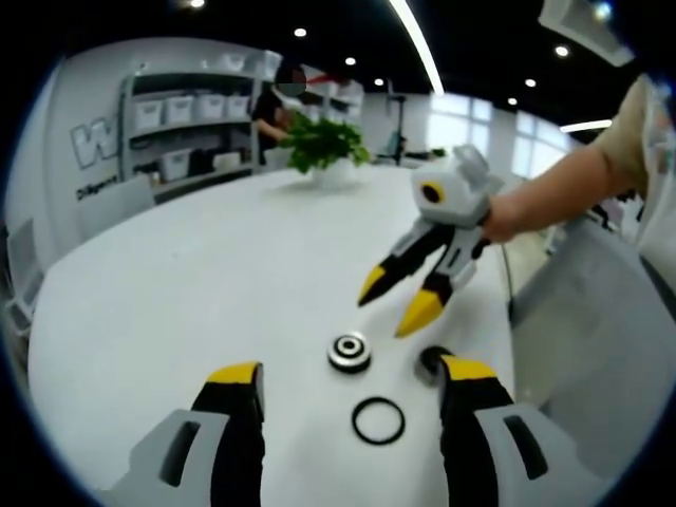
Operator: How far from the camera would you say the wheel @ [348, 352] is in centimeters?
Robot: 19.6cm
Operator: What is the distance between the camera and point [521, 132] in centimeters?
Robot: 316.0cm
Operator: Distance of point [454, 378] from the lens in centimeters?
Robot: 8.1cm
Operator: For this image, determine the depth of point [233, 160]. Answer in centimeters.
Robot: 209.0cm
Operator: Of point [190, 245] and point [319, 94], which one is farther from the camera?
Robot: point [319, 94]
